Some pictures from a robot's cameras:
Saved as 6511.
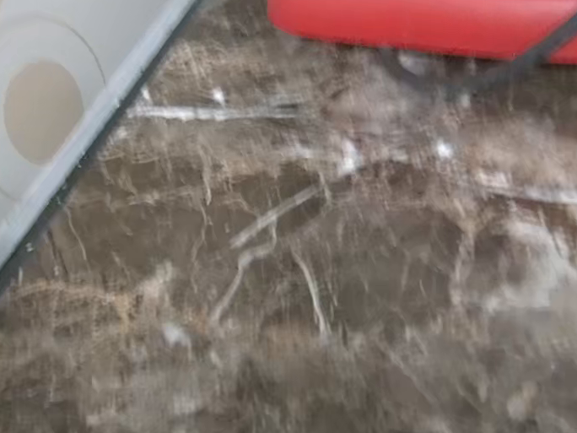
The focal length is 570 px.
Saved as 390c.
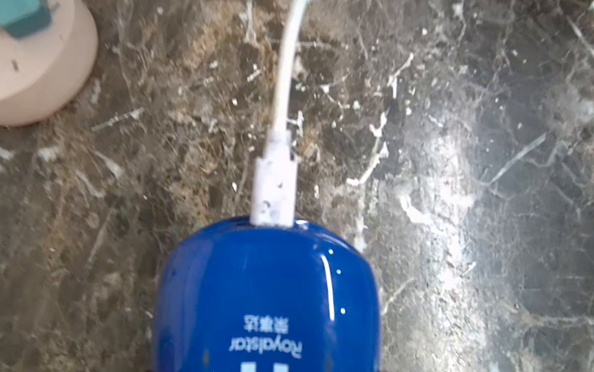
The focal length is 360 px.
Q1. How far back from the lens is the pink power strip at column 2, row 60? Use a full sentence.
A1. The distance from the camera to the pink power strip at column 2, row 60 comes out to 19.4 cm.

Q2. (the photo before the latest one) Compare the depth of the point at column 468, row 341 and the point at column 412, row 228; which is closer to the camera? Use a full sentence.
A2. For the point at column 468, row 341 versus the point at column 412, row 228, closer to the camera is the point at column 468, row 341.

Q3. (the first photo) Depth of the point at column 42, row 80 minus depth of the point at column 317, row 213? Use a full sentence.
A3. Seen from the camera, the point at column 42, row 80 lies further off than the point at column 317, row 213 by about 11.1 cm.

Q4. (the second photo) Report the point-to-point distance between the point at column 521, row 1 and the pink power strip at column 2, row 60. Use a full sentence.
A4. The point at column 521, row 1 and the pink power strip at column 2, row 60 sit about 32.2 cm from each other.

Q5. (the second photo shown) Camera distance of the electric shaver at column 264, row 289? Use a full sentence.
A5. The electric shaver at column 264, row 289 is at a depth of 7.6 cm.

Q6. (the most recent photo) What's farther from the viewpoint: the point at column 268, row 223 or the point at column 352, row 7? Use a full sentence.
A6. Comparing how far the point at column 268, row 223 and the point at column 352, row 7 are from the camera, the farther is the point at column 352, row 7.

